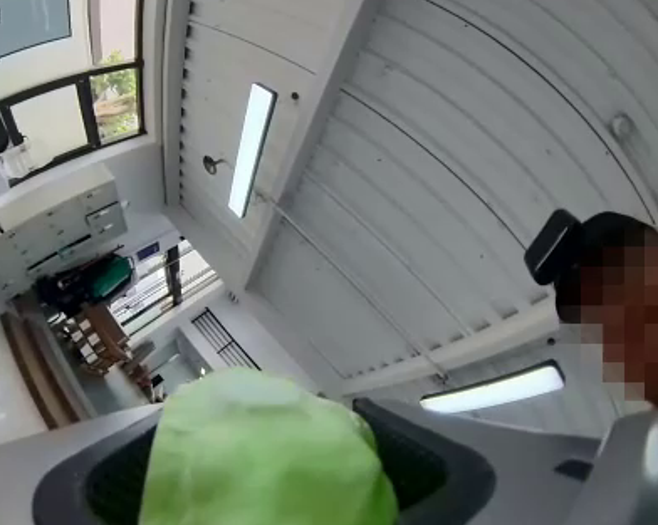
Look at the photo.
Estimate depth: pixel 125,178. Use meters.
approximately 2.515m
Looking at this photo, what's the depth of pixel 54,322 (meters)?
approximately 2.153m
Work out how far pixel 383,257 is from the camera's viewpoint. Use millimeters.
approximately 2057mm
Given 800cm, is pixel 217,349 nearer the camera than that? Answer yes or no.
yes
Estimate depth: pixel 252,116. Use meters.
approximately 1.578m
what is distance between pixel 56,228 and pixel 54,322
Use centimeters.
approximately 167.7cm
